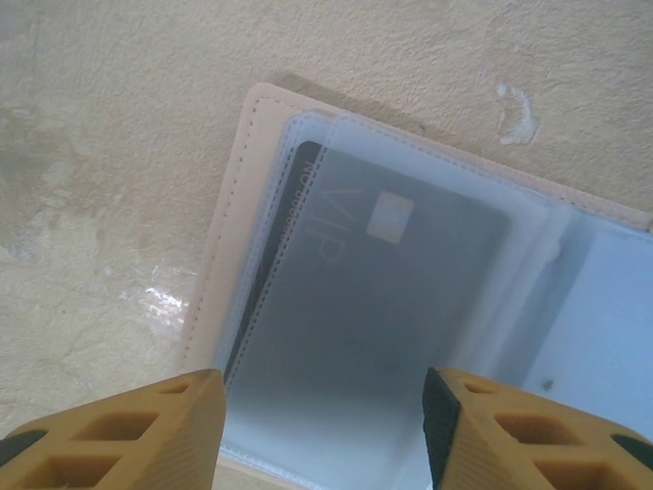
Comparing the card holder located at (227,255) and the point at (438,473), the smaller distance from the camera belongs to the point at (438,473).
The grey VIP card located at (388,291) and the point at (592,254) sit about 5.2 cm from each other.
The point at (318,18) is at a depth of 10.0 cm.
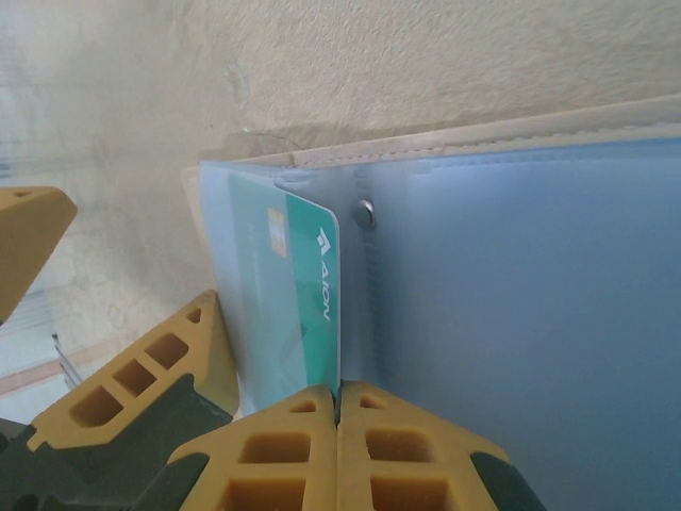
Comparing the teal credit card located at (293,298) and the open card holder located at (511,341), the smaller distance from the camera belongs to the open card holder.
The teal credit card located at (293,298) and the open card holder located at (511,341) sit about 4.9 cm from each other.
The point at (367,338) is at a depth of 10.3 cm.
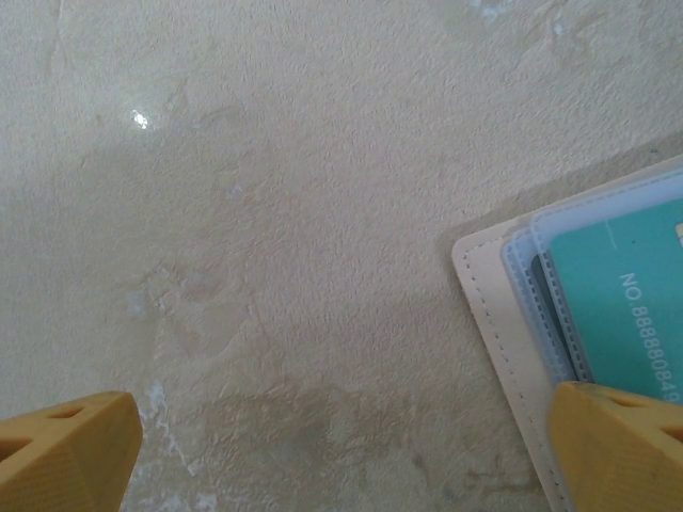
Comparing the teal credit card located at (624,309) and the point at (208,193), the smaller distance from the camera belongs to the teal credit card located at (624,309).
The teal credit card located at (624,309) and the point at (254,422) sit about 9.4 cm from each other.
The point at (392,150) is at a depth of 11.2 cm.
